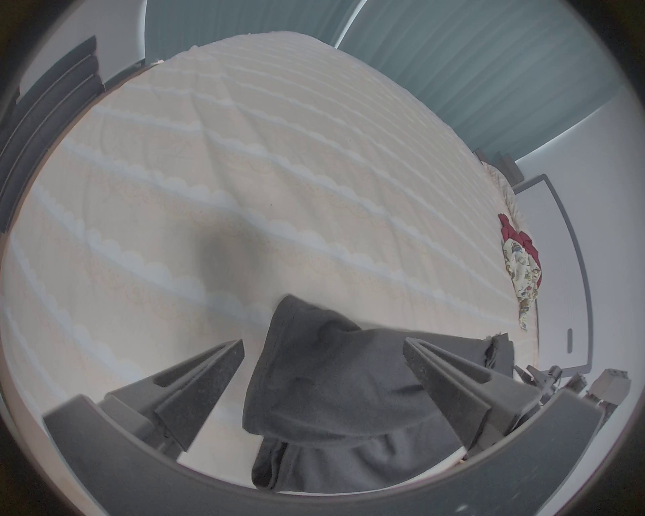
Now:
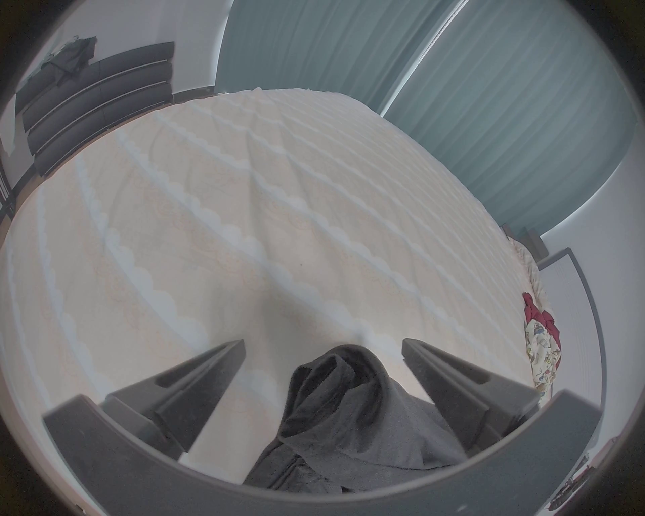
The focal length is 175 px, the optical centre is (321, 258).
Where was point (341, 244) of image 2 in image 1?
[305, 179]
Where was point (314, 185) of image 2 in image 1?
[269, 129]
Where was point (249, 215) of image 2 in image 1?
[212, 172]
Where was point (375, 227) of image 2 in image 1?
[337, 159]
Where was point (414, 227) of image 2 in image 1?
[378, 154]
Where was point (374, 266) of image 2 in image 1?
[341, 195]
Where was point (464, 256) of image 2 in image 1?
[433, 179]
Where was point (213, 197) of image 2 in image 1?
[174, 165]
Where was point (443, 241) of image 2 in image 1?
[410, 166]
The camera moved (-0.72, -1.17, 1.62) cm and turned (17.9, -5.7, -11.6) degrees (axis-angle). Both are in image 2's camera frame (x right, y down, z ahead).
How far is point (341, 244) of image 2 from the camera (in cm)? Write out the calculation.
Match in image 1: (305, 179)
Lens distortion: small
Without the rotation = (305, 179) rotated by (-17.9, 5.7, 11.6) degrees = (333, 238)
Shift in x = 333 − 341 = -8 px, too small to triangulate
Estimated depth ≈ 18.1 cm
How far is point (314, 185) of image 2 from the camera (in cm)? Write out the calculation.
Match in image 1: (269, 129)
Lens distortion: too large to triangulate
Estimated depth ≈ 21.3 cm
